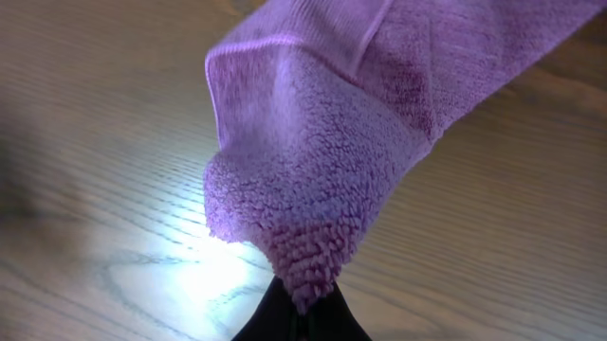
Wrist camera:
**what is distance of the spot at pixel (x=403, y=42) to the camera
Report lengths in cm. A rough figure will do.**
21 centimetres

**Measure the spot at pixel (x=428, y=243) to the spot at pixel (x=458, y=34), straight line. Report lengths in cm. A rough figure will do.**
15 centimetres

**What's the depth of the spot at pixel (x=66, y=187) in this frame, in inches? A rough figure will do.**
9 inches

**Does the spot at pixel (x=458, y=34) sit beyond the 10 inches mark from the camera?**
no

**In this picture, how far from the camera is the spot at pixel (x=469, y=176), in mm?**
219 millimetres

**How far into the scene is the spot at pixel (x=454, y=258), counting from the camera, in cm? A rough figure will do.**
23 centimetres

